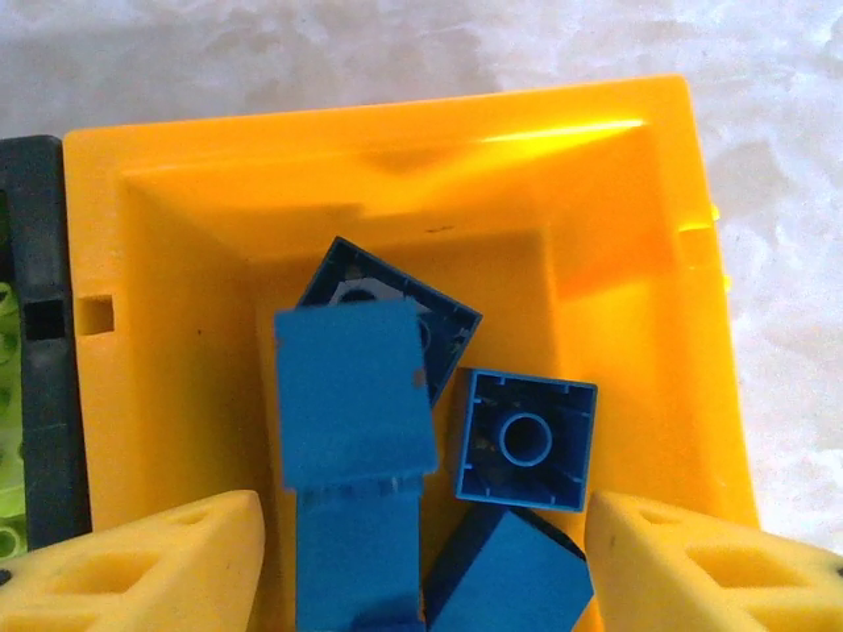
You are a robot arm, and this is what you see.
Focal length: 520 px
The up/down move of the end effector in its own frame that lines it up with the yellow container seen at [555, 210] is 3.7 cm up.
With the gripper as reference, the yellow container sits to the right.
Measured against the claw, the blue brick seen at [524, 427] lies right.
